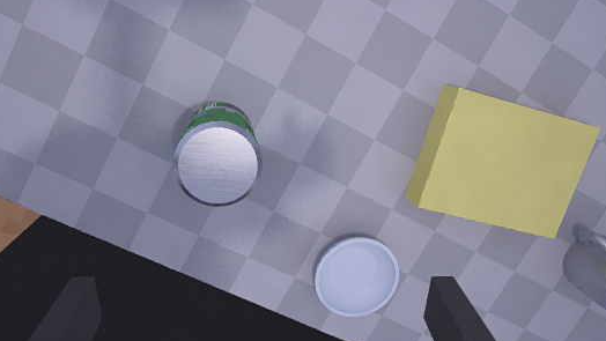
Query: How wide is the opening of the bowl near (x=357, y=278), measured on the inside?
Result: roughly 84 millimeters
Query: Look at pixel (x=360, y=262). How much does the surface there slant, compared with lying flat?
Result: roughly 0 degrees
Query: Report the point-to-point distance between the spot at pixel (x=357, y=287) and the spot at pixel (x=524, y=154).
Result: roughly 225 millimeters
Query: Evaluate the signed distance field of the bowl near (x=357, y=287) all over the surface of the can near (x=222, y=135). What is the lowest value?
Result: roughly 132 millimeters
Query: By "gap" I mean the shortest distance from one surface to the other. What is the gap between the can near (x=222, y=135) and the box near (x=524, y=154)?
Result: roughly 179 millimeters
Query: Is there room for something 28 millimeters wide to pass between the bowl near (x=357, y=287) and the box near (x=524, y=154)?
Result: yes
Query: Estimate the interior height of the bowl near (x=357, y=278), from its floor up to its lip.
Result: roughly 18 millimeters
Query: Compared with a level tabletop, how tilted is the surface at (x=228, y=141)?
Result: roughly 0 degrees
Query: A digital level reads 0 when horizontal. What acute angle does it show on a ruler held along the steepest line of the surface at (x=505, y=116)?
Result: roughly 0 degrees
